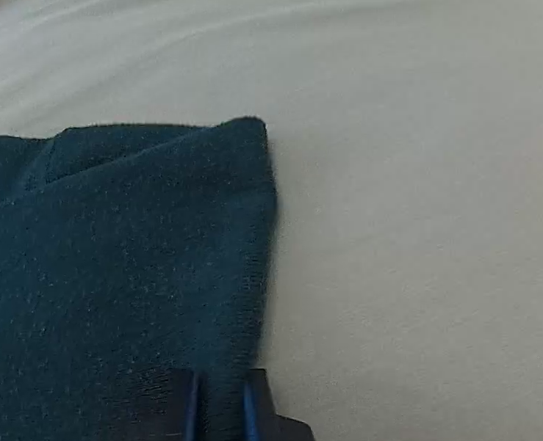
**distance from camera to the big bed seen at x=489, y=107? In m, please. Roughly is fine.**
0.19 m

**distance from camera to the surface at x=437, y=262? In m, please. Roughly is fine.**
0.15 m

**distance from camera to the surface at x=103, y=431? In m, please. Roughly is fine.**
0.11 m

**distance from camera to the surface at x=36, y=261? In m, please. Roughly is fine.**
0.16 m

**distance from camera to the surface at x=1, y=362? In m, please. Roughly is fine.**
0.13 m

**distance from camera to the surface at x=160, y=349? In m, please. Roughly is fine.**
0.13 m

